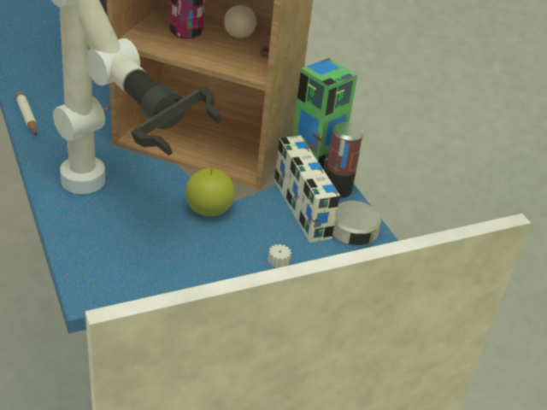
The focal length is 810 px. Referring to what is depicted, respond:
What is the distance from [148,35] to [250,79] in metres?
0.22

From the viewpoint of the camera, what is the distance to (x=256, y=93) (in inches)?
61.21

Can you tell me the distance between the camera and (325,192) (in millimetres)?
1308

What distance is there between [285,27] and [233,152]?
1.010 ft

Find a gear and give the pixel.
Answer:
(279, 256)

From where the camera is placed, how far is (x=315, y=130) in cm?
140.7

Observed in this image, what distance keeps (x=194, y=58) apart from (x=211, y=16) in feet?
0.54

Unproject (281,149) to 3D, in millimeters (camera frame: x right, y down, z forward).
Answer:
(14, -96, 1416)

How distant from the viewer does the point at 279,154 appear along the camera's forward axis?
1428 mm

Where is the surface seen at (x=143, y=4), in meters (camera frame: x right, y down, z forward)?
(-0.232, -0.356, 1.444)

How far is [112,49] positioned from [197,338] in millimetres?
513

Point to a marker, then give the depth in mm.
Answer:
(26, 112), 1544 mm

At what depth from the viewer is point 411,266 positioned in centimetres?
102.4

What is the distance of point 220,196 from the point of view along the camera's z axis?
52.58 inches

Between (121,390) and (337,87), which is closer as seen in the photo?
(121,390)

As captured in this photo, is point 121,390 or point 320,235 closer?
point 121,390

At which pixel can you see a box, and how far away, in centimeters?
(306,189), 133.0 centimeters

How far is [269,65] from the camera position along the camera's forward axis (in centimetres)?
129.4

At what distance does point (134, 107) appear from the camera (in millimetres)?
1537

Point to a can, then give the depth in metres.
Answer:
[356, 223], 1.349 metres

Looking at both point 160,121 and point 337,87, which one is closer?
point 160,121
